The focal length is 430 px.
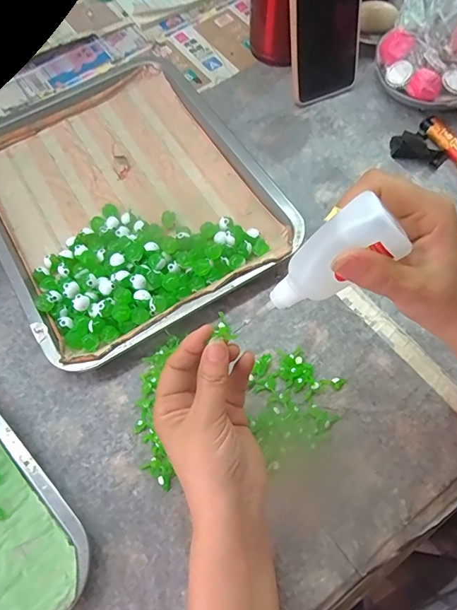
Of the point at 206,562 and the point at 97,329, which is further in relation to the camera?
the point at 97,329

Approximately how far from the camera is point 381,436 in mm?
340

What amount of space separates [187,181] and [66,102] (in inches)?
7.02

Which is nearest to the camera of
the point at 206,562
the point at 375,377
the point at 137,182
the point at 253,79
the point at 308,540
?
the point at 206,562

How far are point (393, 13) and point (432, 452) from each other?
18.56 inches

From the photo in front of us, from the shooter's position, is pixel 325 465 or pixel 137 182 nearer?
pixel 325 465

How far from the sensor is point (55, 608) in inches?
10.84

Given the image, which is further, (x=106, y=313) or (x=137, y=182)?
(x=137, y=182)

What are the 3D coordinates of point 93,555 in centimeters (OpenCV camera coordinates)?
(-10.0, 18.6, 30.6)

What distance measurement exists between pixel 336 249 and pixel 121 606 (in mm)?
287

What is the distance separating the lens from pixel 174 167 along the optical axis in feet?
1.511

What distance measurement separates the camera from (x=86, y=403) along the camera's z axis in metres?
0.358

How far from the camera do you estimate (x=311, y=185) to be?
45.1 centimetres

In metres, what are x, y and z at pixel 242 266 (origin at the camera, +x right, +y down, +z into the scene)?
(0.012, -0.035, 0.385)

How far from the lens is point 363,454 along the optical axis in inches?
13.14

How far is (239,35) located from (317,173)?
232mm

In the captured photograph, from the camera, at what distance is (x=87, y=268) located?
396 millimetres

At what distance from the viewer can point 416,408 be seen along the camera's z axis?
351 millimetres

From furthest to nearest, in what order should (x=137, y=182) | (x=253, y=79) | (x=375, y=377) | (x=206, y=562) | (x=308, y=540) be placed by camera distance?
(x=253, y=79) → (x=137, y=182) → (x=375, y=377) → (x=308, y=540) → (x=206, y=562)

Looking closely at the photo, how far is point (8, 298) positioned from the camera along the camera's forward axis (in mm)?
400

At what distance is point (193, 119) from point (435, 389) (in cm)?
37.1

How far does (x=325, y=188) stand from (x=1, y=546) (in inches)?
16.89

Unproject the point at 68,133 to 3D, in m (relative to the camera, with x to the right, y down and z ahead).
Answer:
(-0.179, -0.190, 0.481)
